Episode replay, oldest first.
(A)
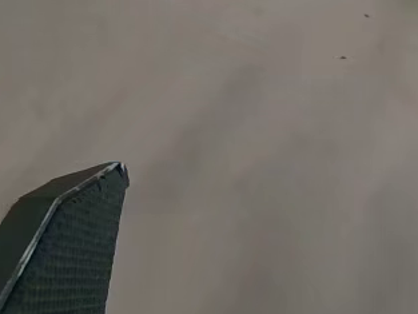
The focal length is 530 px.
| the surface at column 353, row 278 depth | 139 mm |
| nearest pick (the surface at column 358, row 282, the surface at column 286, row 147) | the surface at column 358, row 282 |
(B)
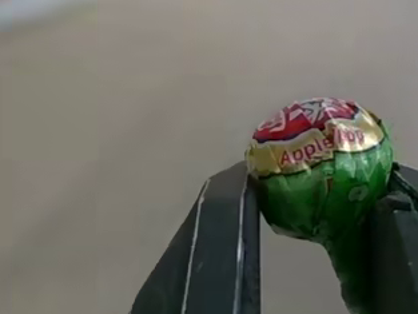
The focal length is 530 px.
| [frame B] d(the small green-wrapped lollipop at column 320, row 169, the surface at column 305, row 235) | 12 mm |
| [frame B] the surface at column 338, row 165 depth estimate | 80 mm |
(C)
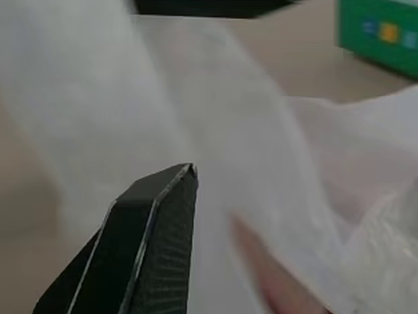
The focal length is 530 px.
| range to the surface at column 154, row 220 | 75 mm |
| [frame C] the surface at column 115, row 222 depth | 74 mm |
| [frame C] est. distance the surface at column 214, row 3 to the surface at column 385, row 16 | 377 mm |
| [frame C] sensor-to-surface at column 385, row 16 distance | 483 mm |
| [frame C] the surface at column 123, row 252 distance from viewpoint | 69 mm |
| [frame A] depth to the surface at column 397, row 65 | 180 mm |
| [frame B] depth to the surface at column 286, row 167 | 83 mm |
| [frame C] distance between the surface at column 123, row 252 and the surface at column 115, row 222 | 6 mm |
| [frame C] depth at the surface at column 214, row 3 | 155 mm |
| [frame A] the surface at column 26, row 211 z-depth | 77 mm |
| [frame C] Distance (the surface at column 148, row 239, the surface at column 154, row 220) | 4 mm |
